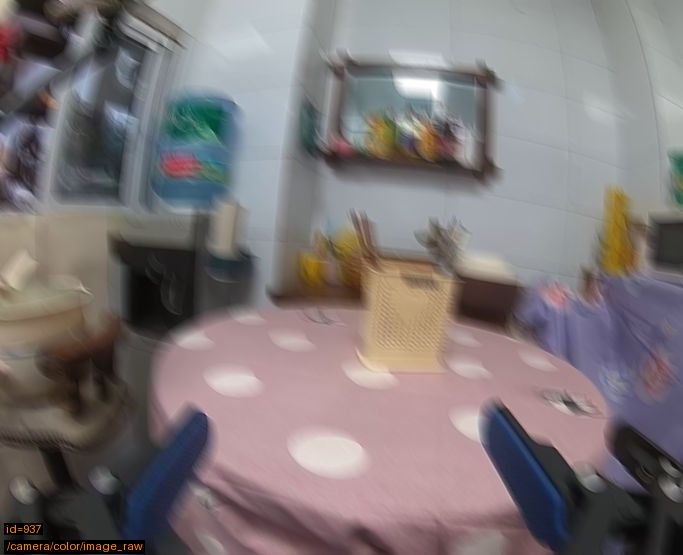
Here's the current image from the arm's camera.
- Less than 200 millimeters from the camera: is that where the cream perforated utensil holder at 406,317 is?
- no
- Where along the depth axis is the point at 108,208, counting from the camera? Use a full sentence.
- The point at 108,208 sits 965 millimeters from the camera.
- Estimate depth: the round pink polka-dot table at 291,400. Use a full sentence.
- In this image, the depth of the round pink polka-dot table at 291,400 is roughly 387 millimeters.
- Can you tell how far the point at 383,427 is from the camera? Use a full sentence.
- From the viewpoint of this photo, the point at 383,427 is 342 millimeters away.
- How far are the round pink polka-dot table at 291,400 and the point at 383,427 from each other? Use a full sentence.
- The vector from the round pink polka-dot table at 291,400 to the point at 383,427 has a length of 117 millimeters.
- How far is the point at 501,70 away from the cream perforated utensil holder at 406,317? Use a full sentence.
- The distance of the point at 501,70 from the cream perforated utensil holder at 406,317 is about 1488 millimeters.
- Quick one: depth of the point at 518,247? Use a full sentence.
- The range from the camera to the point at 518,247 is 1371 millimeters.
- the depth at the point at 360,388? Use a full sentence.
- The estimated depth of the point at 360,388 from the camera is 436 millimeters.
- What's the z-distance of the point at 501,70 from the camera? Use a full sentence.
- Seen from the camera, the point at 501,70 lies at a depth of 1284 millimeters.
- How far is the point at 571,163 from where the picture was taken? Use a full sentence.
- The depth of the point at 571,163 is 1262 millimeters.
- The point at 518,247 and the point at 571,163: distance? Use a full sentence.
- A straight line from the point at 518,247 to the point at 571,163 would be 516 millimeters long.
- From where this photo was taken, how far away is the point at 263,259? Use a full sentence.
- The range from the camera to the point at 263,259 is 1199 millimeters.
